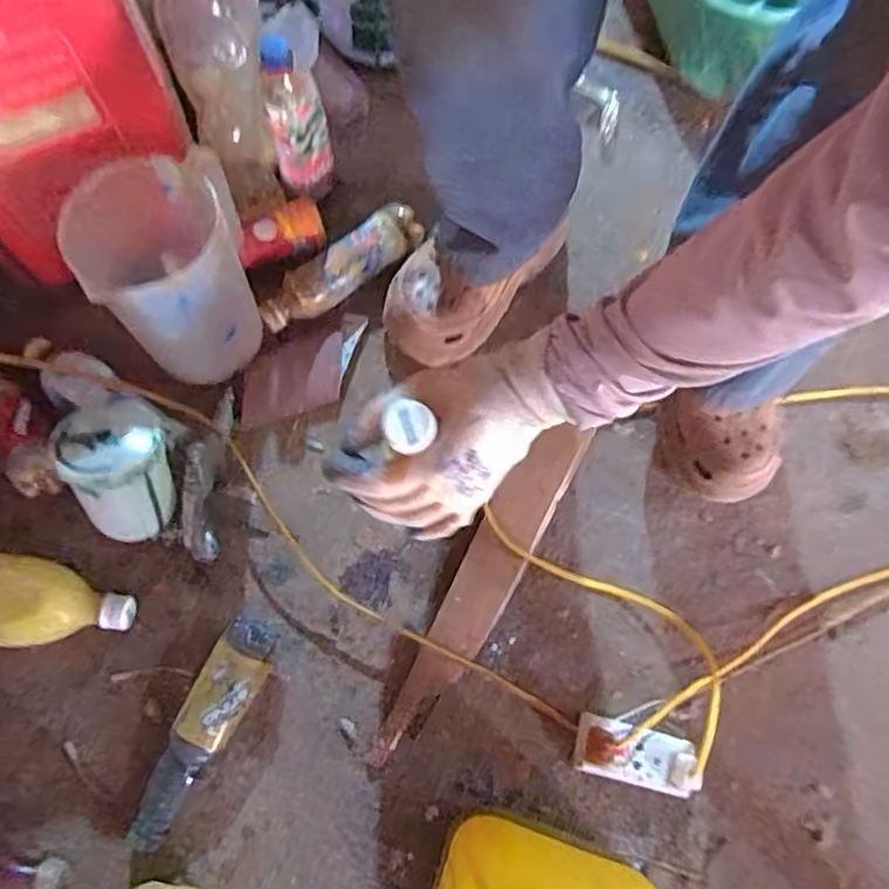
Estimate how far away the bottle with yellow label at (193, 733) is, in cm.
61.7
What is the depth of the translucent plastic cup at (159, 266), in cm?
67.4
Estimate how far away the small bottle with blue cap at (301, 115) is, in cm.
73.0
